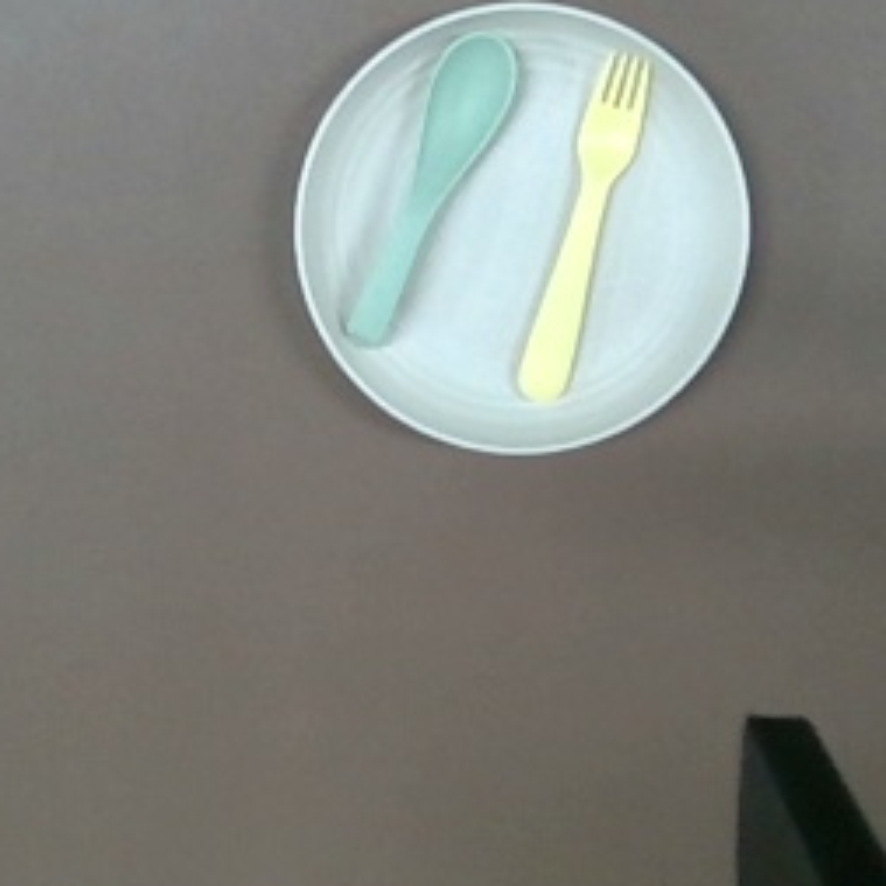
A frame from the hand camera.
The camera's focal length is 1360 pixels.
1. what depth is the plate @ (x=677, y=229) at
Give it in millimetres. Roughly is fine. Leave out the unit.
614
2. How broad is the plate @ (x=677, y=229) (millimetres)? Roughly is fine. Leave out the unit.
202
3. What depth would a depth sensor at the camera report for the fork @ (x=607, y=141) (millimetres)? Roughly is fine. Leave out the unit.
607
